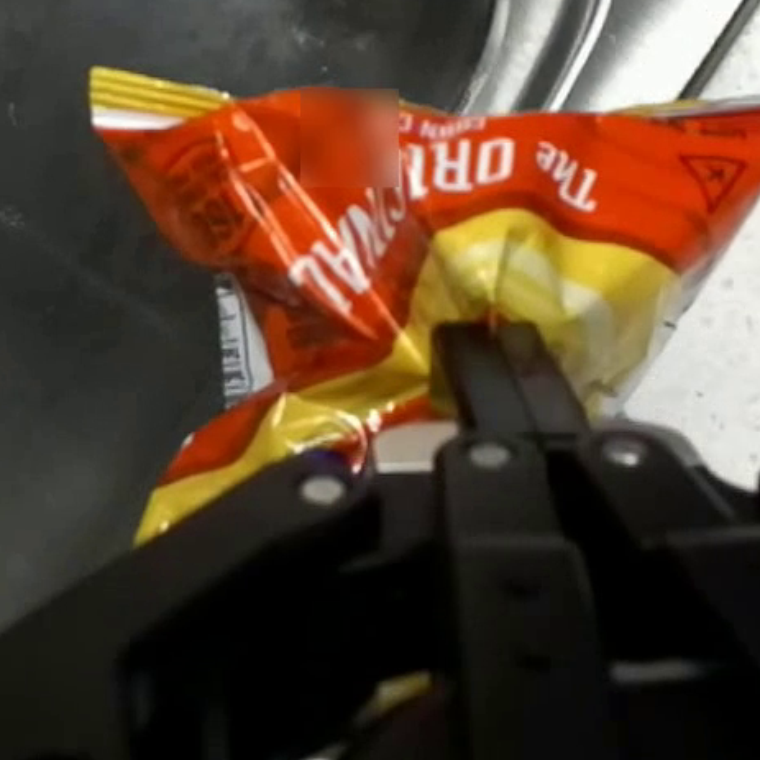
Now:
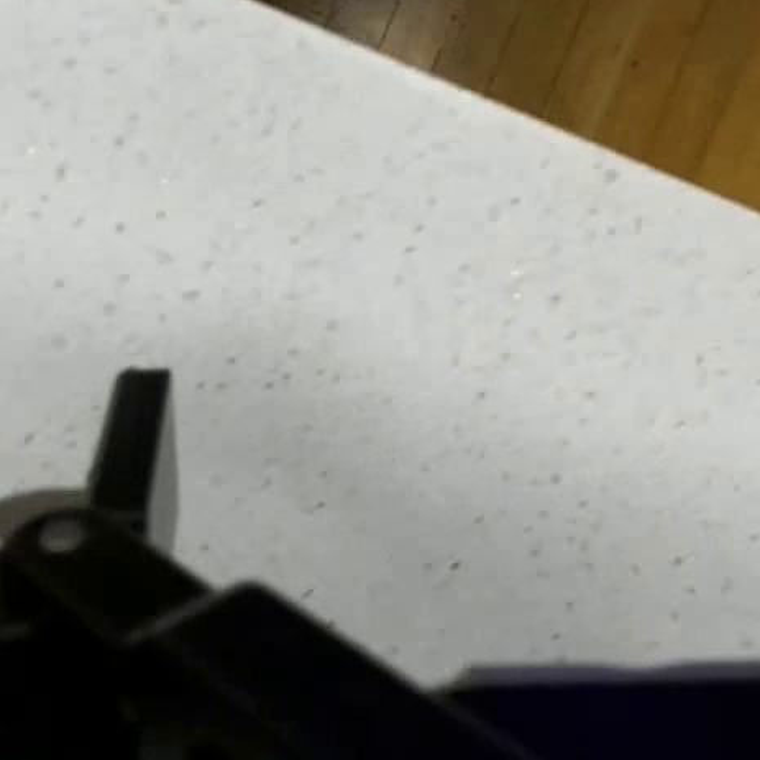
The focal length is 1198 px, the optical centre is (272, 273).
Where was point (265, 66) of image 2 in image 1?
out of view
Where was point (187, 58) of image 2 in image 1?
out of view
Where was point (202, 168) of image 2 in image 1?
out of view
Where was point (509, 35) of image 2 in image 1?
out of view
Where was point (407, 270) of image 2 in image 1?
out of view
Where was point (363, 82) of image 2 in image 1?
out of view
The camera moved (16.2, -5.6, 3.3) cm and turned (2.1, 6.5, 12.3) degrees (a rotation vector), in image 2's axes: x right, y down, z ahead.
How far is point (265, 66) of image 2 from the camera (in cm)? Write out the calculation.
Match in image 1: out of view, so can't triangulate
Depth: about 29.4 cm
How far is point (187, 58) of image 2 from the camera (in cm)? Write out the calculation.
Match in image 1: out of view, so can't triangulate
Depth: about 29.2 cm
